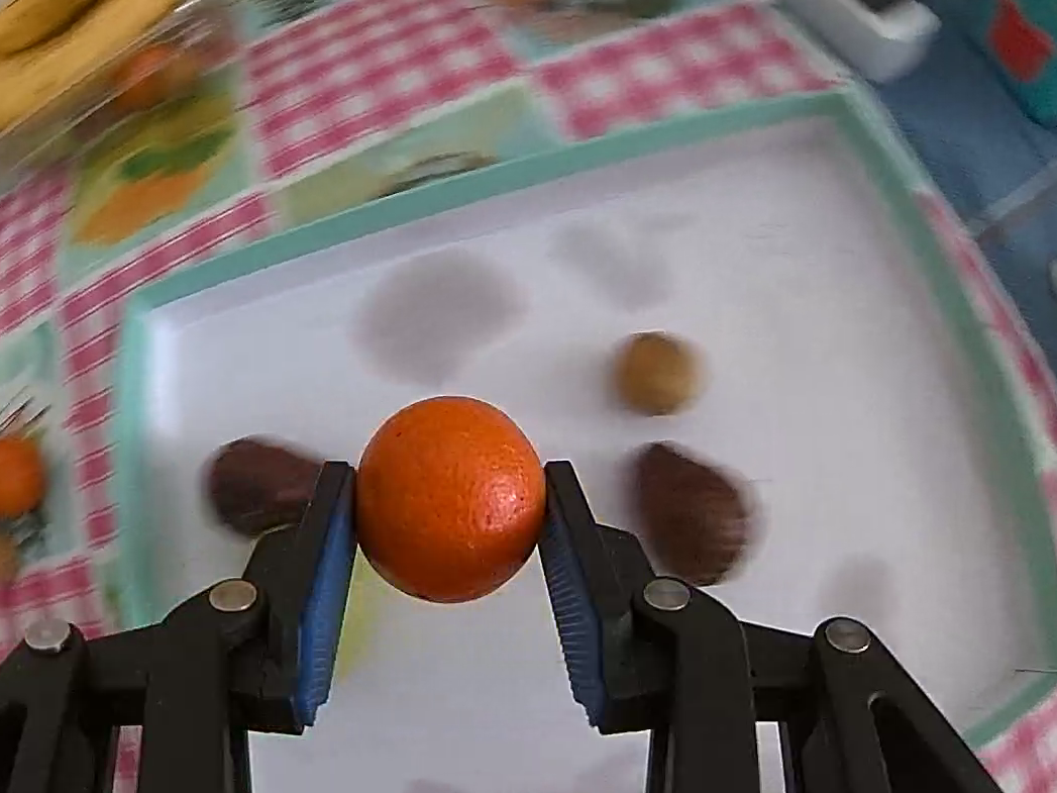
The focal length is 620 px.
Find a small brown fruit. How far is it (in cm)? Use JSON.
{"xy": [656, 372], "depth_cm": 17.0}
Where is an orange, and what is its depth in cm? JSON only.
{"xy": [451, 498], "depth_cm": 9.1}
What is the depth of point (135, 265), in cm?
25.6
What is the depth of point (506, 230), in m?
0.224
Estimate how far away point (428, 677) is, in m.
0.167
